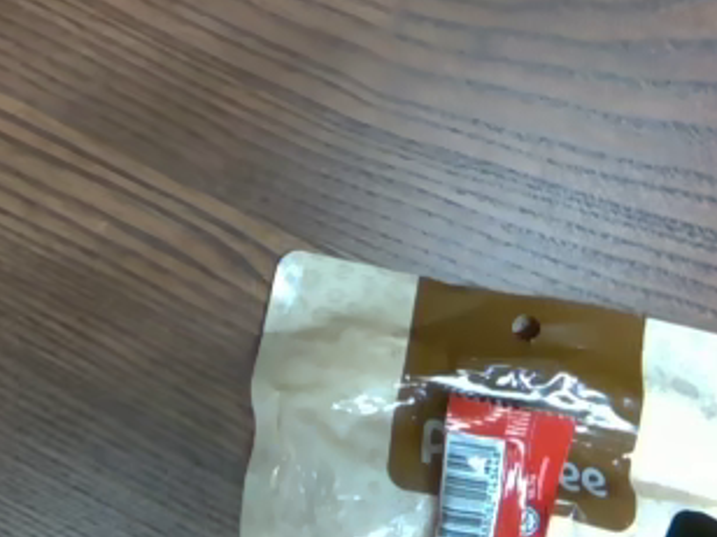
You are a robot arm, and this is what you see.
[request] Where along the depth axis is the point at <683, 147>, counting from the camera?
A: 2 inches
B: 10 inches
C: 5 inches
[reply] B: 10 inches
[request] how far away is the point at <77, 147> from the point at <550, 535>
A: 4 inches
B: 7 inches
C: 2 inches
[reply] B: 7 inches
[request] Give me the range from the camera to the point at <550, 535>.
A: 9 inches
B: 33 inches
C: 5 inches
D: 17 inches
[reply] A: 9 inches
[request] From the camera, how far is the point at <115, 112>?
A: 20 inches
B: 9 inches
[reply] B: 9 inches
